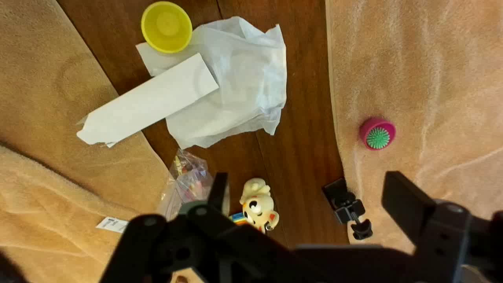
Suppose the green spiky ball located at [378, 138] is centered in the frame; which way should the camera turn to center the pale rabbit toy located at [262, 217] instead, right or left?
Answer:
Left.
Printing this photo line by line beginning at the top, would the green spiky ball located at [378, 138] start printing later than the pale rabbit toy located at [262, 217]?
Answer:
No.
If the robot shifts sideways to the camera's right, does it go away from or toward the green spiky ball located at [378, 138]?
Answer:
Toward.
